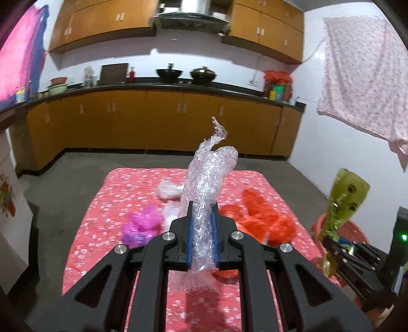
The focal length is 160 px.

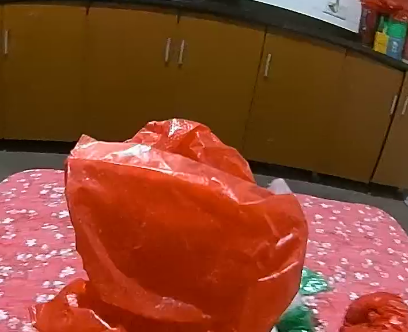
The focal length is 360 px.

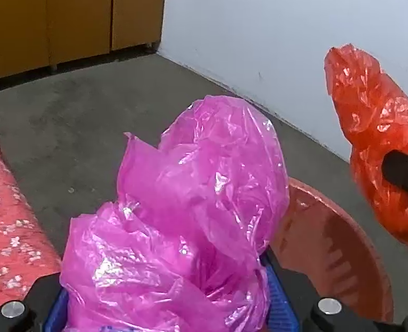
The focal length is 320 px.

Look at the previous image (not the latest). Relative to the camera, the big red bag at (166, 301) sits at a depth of 8 centimeters.
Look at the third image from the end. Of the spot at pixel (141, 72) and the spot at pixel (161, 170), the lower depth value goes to the spot at pixel (161, 170).
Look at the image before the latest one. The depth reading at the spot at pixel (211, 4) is 140 centimeters.
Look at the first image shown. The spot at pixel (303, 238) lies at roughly 30 centimeters from the camera.
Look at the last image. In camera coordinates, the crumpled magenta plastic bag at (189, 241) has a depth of 9 centimeters.
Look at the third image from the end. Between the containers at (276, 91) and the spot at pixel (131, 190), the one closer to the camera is the spot at pixel (131, 190).
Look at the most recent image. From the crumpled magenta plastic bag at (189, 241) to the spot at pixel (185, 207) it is 1 centimeter.
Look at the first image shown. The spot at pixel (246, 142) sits 181 centimeters from the camera.
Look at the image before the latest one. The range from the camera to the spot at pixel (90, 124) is 154 centimeters.
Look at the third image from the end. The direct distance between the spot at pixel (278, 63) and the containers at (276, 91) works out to 65 centimeters.
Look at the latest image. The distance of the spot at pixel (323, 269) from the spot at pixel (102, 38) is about 172 centimeters.
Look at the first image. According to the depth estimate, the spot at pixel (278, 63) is 186 centimeters from the camera.
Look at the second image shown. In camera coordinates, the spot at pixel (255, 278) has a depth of 8 centimeters.
